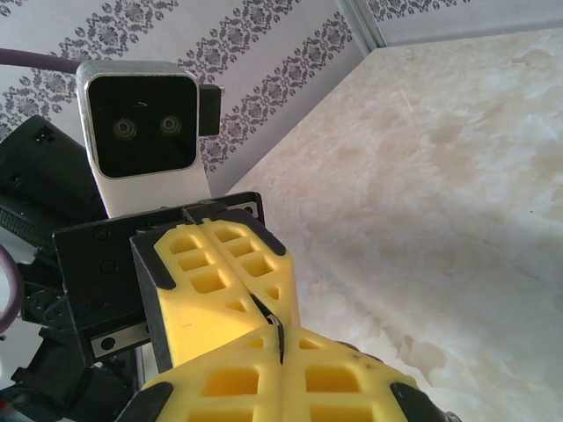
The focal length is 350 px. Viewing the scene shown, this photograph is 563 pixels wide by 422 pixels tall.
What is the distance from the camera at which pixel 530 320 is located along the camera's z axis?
0.25 meters

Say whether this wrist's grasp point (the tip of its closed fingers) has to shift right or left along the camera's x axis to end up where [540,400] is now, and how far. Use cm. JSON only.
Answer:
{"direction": "right", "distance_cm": 16.2}

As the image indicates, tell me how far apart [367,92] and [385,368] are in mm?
629

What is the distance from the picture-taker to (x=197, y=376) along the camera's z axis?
0.217ft

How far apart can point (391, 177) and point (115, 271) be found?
0.37 m

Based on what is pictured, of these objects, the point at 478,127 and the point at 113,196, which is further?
the point at 478,127

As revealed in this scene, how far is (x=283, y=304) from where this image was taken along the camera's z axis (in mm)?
109

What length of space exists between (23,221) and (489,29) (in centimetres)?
66.6

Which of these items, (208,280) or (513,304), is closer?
(208,280)

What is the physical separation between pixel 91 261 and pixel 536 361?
10.85 inches

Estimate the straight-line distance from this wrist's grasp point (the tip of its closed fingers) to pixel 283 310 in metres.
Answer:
0.01

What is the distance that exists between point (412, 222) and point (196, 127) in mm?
284

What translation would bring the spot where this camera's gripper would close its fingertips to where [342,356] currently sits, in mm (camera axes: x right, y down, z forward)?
(12, -5, -20)

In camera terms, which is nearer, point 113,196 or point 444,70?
point 113,196

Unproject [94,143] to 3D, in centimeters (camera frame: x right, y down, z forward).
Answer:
(-7.4, -2.8, 13.6)

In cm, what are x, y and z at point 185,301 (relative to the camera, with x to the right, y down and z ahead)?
(-2.9, 2.7, 10.5)

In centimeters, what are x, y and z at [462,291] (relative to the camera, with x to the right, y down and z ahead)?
(15.2, 6.5, 29.0)

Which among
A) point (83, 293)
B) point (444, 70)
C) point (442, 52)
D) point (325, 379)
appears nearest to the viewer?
point (325, 379)

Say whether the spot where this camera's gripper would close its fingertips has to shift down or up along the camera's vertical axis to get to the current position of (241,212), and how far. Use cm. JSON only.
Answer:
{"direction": "up", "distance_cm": 3.6}

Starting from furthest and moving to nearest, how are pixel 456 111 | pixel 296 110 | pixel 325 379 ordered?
pixel 296 110
pixel 456 111
pixel 325 379

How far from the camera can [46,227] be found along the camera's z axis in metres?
0.20

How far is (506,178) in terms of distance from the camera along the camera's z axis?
336mm

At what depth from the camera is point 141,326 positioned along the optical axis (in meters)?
0.16

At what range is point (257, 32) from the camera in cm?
67.9

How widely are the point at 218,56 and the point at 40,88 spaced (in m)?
0.31

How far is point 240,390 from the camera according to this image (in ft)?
0.24

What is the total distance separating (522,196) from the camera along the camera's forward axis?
0.31 meters
